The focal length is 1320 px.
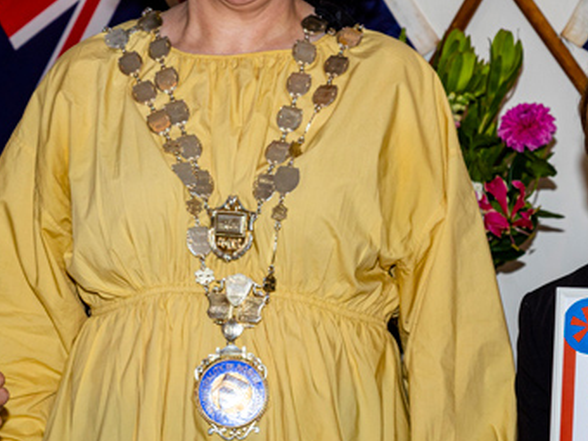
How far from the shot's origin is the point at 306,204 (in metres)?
1.74

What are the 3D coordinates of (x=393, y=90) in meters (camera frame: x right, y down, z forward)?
(0.14, -0.18, 1.82)

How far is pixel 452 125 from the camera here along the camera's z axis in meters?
1.84

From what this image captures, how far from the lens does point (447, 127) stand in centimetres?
184

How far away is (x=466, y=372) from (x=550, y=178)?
1.23 metres

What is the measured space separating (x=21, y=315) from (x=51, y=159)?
0.24m

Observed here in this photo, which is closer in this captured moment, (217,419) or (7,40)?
(217,419)

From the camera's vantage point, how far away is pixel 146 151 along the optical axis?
5.86 feet

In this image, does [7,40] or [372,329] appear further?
[7,40]

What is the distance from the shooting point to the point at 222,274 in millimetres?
1749

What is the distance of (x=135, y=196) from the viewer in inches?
69.7

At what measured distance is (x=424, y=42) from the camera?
294 centimetres

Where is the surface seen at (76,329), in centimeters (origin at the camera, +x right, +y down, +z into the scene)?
(-32, 16, 191)

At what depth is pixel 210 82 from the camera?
1819mm

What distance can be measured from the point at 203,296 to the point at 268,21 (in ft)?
1.34

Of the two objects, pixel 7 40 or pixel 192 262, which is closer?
pixel 192 262

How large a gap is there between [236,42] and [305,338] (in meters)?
0.43

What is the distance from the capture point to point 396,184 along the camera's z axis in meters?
1.82

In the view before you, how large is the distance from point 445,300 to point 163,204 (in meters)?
0.40

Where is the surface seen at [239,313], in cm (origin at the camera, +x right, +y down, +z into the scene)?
(-7, 12, 173)

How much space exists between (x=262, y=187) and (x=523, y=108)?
3.24 feet
